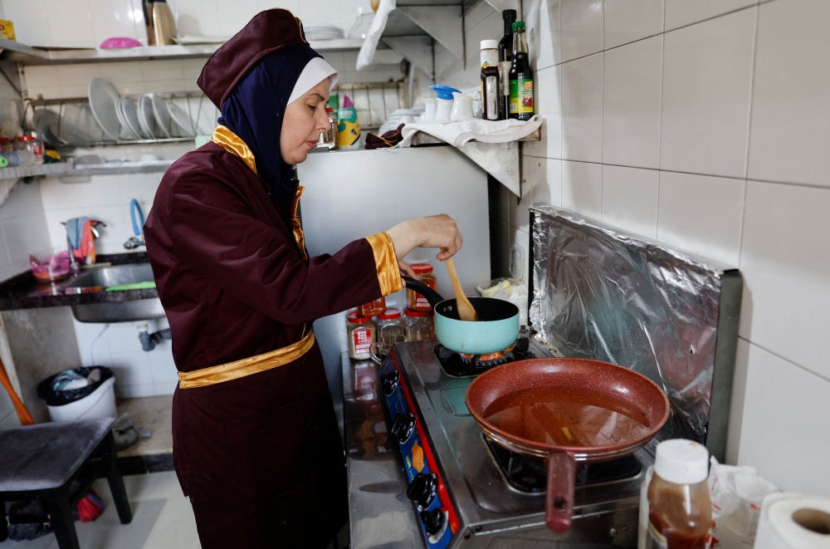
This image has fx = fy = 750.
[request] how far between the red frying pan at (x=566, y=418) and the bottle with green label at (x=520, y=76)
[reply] Approx. 0.85 m.
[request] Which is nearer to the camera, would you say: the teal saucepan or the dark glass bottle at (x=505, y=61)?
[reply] The teal saucepan.
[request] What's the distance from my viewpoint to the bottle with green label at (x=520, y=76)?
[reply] Approx. 1.74 m.
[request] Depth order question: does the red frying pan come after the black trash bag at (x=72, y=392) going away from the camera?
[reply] No.
